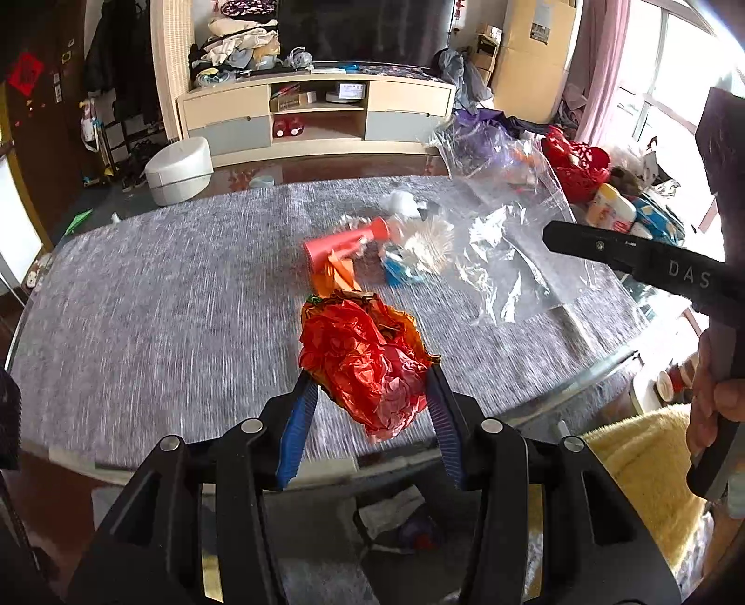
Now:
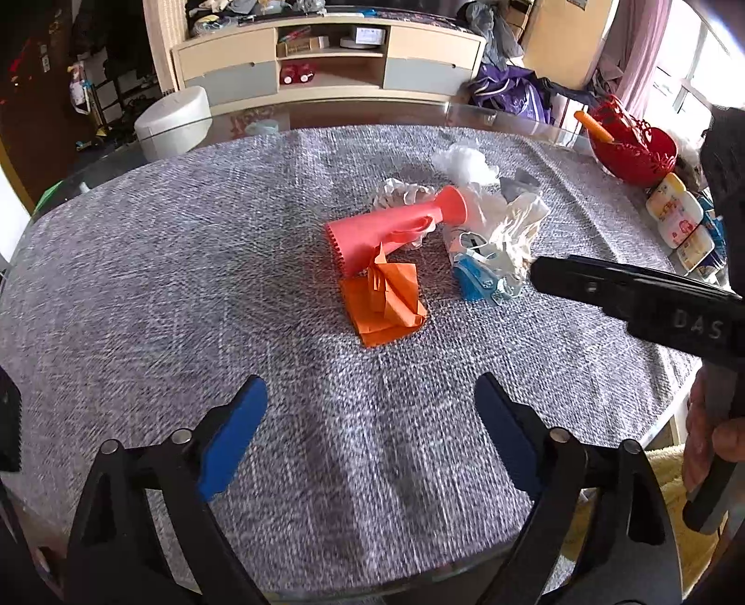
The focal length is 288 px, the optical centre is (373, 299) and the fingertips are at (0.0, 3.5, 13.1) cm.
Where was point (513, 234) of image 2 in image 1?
[425, 243]
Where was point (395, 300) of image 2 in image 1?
[340, 280]
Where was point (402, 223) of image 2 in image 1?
[347, 239]
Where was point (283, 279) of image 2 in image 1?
[278, 277]
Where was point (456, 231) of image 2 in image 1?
[383, 244]
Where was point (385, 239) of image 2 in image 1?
[336, 248]
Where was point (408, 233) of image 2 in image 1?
[350, 245]
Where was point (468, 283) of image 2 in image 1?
[389, 274]
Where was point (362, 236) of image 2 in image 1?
[324, 247]
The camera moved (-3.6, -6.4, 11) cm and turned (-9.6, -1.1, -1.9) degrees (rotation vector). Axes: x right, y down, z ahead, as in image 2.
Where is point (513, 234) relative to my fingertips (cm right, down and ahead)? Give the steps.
Match in image 1: (425, 243)
Lens distortion: too large to triangulate
Depth ~ 18.2 cm
Right of the camera ~ 9.9 cm
Down from the camera ~ -4.6 cm
From the fingertips = (right, down, depth) - fingertips = (9.9, -4.6, 18.2) - (0.0, 3.5, 13.1) = (9.9, -8.1, 5.1) cm
Between the fingers? no
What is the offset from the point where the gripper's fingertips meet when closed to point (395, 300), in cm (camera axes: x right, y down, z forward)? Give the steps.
Match in image 1: (340, 280)
Lens distortion: small
With the camera's turn undone = (340, 280) rotated by (9.6, 1.1, 1.9) degrees = (346, 230)
Shift in y = 230 - 300 = -70 px
Pixels from centre = 230 - 299 = -69 px
Depth = (focal length * move down - pixels from centre * move ahead) / shift = (288 * (-6.4) - (-69) * 11) / (-70) = (-1843.2 - (-759)) / (-70) = -1084.2 / (-70) = 15.5 cm
Right of the camera = (x - centre x) * depth / focal length = (395 - 373) * 15.5 / 288 = 1.2 cm
Down from the camera = (y - centre y) * depth / focal length = (300 - 299) * 15.5 / 288 = 0.1 cm
From the fingertips = (right, down, depth) - fingertips = (1.2, 0.1, 15.5) - (0.0, 3.5, 13.1) = (1.2, -3.4, 2.4) cm
Between the fingers? no
